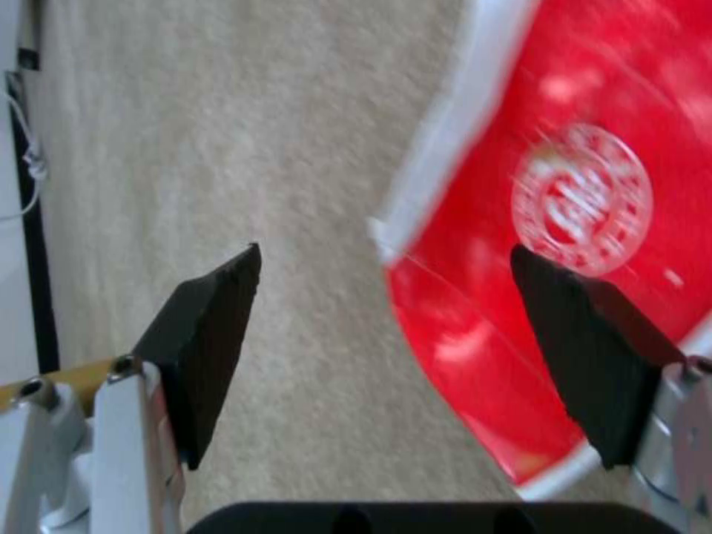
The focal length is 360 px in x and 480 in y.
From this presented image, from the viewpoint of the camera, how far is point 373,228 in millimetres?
217
